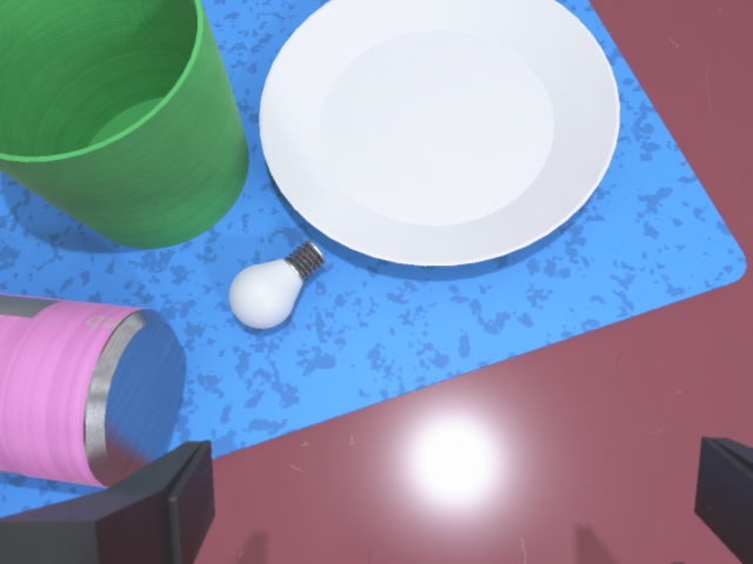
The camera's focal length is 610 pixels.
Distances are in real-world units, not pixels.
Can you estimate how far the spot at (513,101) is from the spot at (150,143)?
about 172 millimeters

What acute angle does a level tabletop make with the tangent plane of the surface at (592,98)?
about 31°

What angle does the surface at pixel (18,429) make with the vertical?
about 56°

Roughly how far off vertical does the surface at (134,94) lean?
about 7°

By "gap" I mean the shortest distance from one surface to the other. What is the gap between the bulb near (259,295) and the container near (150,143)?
about 35 millimeters

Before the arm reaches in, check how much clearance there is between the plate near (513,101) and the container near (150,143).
about 8 millimeters

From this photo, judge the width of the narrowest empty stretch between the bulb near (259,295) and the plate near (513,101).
about 6 millimeters

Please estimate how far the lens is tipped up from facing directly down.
about 22°

